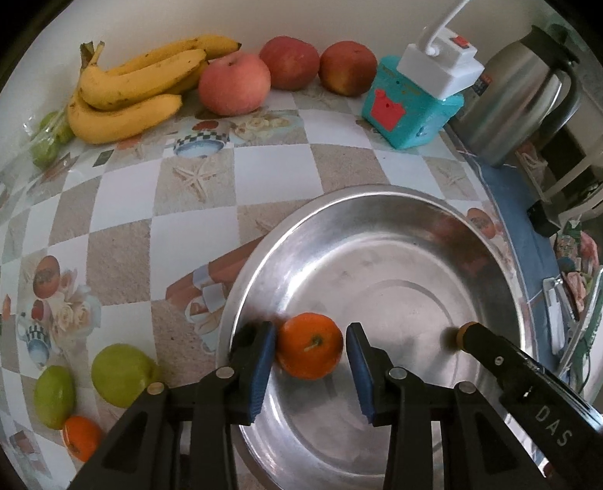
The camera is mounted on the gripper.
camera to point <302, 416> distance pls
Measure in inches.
Its depth is about 4.5 inches.
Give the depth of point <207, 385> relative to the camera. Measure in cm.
It's roughly 6.4 centimeters from the lens.
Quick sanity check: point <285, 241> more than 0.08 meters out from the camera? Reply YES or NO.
YES.
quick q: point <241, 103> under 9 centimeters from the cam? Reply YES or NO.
NO.
